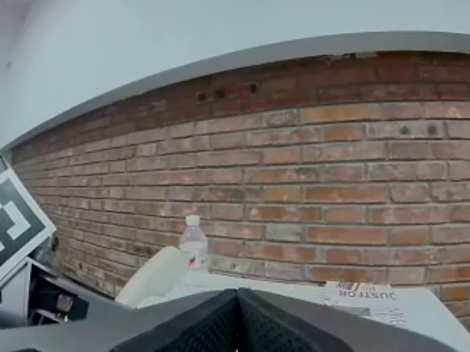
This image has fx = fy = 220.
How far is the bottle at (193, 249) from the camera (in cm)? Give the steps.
Real size: about 12.9 cm
Edges: (193, 215), (193, 269)
Apparent size = 269 - 215 = 54 px
Distance = focal length * real size / apparent size = 220 * 12.9 / 54 = 52.6 cm
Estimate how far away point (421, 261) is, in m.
0.489
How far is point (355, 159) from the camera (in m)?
0.571
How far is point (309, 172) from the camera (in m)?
0.619
